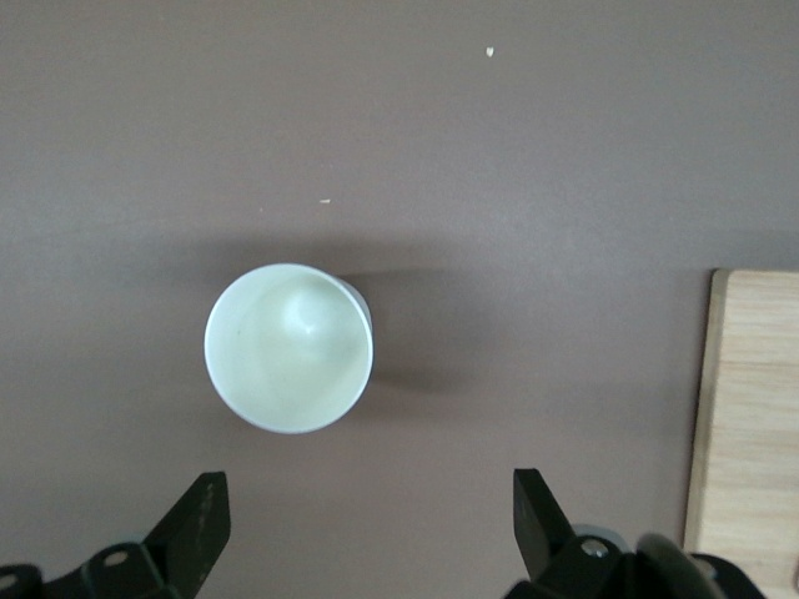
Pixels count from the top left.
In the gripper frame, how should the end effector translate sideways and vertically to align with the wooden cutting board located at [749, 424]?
right 8.3 inches / down 0.9 inches
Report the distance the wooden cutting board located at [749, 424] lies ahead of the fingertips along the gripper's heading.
4.2 inches
